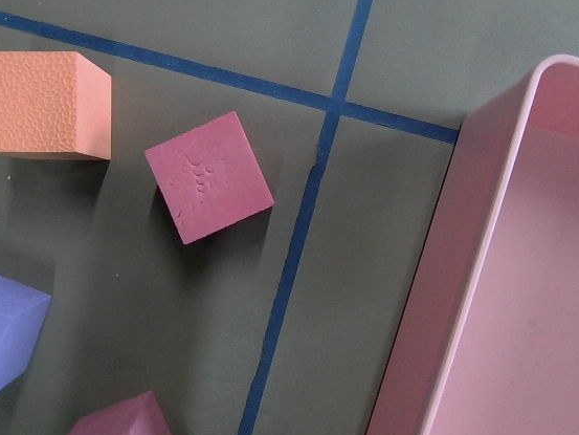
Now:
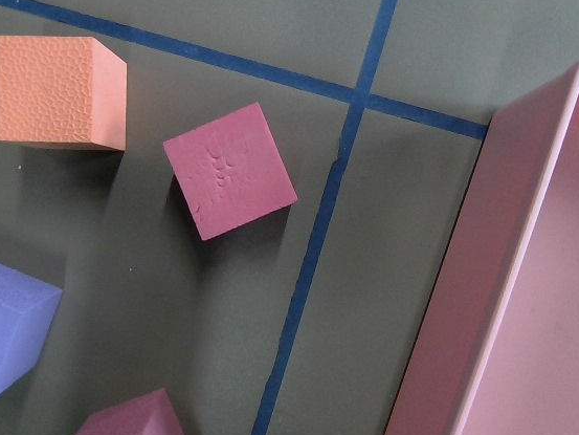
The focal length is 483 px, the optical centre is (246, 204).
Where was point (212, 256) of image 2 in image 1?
[195, 260]
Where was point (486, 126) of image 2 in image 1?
[457, 130]
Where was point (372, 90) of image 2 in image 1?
[347, 98]
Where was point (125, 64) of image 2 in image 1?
[109, 77]
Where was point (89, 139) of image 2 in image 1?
[74, 149]
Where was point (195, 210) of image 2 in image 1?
[176, 215]
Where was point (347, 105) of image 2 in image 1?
[323, 113]
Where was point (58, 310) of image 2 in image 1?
[47, 316]
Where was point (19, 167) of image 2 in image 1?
[8, 177]
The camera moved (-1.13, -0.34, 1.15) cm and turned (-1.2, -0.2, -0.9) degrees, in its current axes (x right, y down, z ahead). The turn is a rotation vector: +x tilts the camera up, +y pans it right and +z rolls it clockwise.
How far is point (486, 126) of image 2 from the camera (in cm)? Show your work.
In image 1: (457, 130)
Lens distortion: small
Without the rotation = (457, 130) rotated by (1.2, 0.2, 0.9) degrees = (461, 123)
Parallax in x = 461 − 486 = -25 px
Pixels from centre = 461 − 246 = 215 px
Depth = (focal length × move right − pixels from centre × move ahead) / parallax = (483 × (-1.13) − 215 × 1.15) / (-25) = (-545.79 − 247.25) / (-25) = -793.04 / (-25) = 31.7 cm
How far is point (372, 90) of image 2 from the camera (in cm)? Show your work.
In image 1: (347, 98)
Lens distortion: small
Without the rotation = (347, 98) rotated by (1.2, 0.2, 0.9) degrees = (351, 89)
Parallax in x = 351 − 372 = -21 px
Pixels from centre = 351 − 246 = 105 px
Depth = (focal length × move right − pixels from centre × move ahead) / parallax = (483 × (-1.13) − 105 × 1.15) / (-21) = (-545.79 − 120.75) / (-21) = -666.54 / (-21) = 31.7 cm
